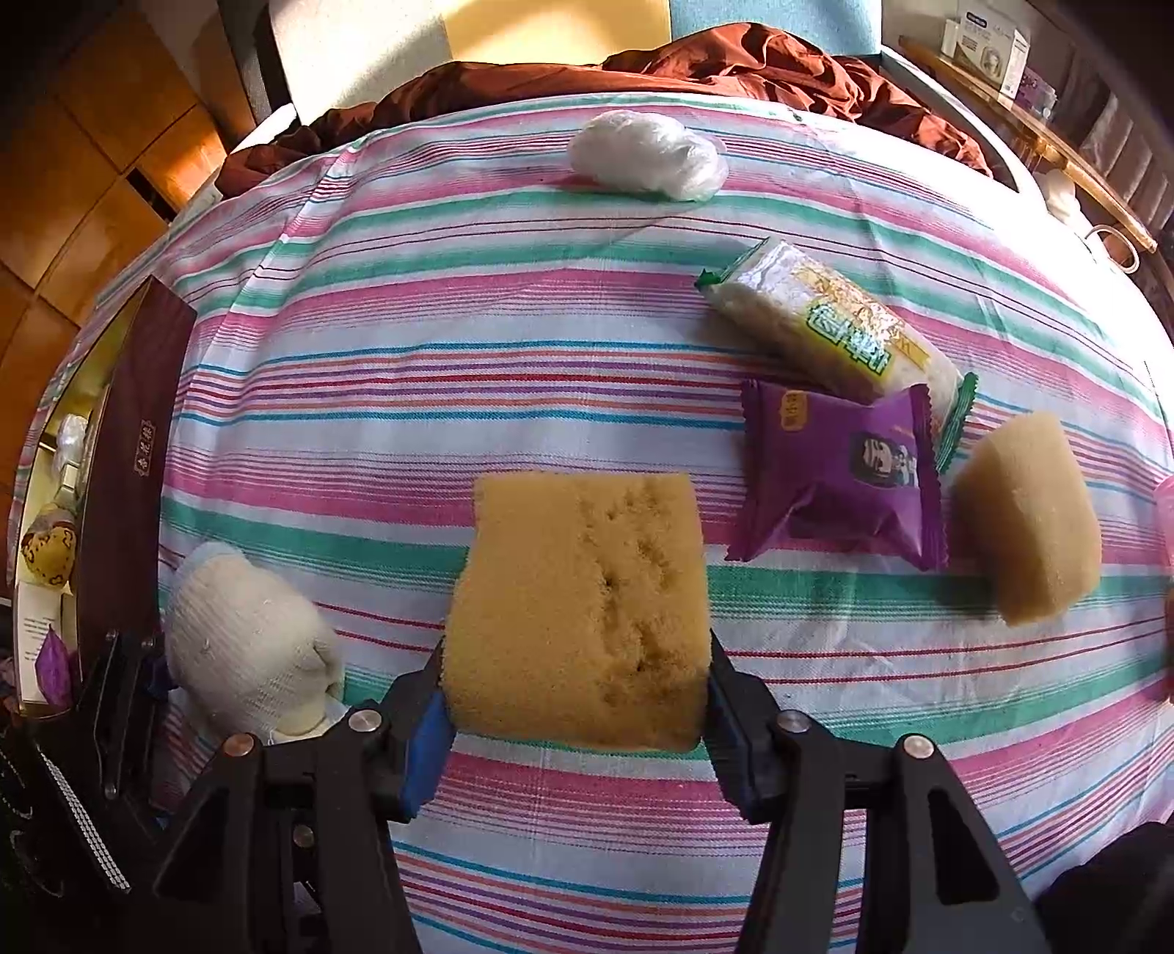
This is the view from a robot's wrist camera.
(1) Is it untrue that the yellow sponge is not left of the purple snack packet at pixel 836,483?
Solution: Yes
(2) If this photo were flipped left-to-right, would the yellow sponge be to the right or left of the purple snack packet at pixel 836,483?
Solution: Right
